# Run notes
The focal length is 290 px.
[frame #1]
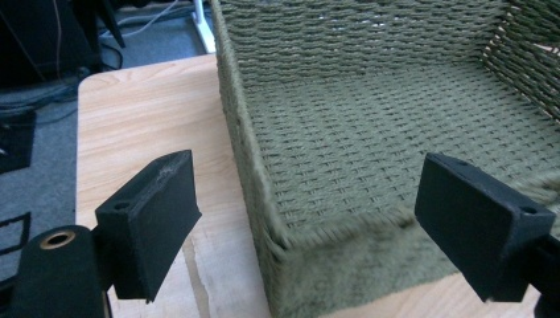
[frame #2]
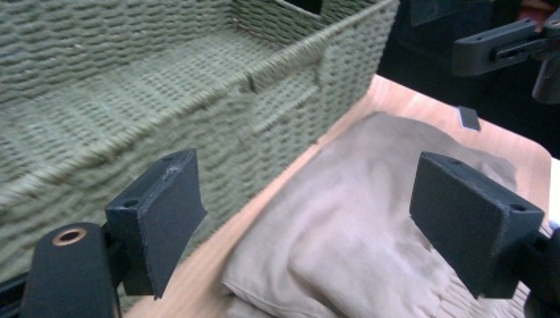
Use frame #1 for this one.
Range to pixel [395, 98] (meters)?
0.354 metres
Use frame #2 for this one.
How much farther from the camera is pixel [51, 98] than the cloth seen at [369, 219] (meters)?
0.063 metres
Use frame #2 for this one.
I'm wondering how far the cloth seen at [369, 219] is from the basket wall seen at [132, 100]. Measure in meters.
0.281 metres
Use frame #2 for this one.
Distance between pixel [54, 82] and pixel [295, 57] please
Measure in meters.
0.282 metres
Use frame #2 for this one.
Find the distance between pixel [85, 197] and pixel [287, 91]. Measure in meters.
0.148 metres
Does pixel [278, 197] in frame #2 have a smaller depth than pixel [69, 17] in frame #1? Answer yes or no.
Yes
